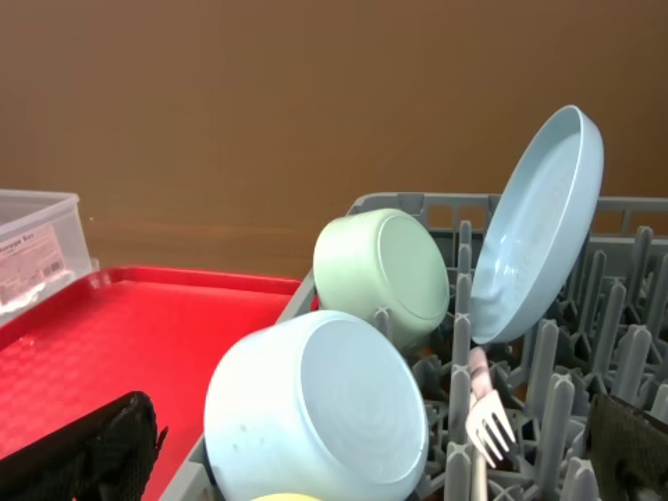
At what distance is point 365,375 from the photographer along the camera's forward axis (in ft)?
0.73

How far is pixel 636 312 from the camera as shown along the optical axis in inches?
15.50

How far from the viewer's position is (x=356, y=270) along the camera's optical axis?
1.014ft

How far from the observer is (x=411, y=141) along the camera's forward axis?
58.2cm

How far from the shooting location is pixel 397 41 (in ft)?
1.76

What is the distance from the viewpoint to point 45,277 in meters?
0.52

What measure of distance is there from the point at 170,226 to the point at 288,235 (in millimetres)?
204

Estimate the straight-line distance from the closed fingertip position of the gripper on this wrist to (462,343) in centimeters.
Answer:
21.3

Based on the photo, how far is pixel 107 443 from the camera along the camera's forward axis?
0.265 ft

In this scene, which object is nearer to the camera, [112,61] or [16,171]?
[112,61]

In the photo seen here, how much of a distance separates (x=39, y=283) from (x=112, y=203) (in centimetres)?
27.3

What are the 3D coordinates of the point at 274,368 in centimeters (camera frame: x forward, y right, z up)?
(19.1, -2.4, -4.9)

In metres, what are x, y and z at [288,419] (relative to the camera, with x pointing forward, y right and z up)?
(0.177, -0.017, -0.066)

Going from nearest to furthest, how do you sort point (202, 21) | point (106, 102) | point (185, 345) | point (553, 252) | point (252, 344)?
point (252, 344)
point (553, 252)
point (185, 345)
point (202, 21)
point (106, 102)

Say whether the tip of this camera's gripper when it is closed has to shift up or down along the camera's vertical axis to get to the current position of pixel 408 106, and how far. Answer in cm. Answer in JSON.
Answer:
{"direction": "up", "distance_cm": 21.7}

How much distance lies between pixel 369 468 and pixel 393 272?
0.486ft

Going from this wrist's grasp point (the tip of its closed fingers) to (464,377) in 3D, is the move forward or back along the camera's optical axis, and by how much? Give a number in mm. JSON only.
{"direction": "forward", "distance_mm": 190}

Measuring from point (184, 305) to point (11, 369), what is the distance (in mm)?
155

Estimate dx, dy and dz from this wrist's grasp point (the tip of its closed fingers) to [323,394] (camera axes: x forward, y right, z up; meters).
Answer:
(0.100, -0.012, -0.027)

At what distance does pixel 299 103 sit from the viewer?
1.973 feet

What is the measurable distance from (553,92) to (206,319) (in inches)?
18.38

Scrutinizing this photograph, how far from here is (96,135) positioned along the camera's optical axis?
2.323 ft

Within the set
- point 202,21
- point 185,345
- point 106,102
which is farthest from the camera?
point 106,102

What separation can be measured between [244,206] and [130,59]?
25.0cm

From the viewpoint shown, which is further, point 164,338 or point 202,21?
point 202,21

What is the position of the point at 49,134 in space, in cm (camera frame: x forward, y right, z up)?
(73.0, -43.7, 18.0)

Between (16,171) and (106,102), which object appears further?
(16,171)
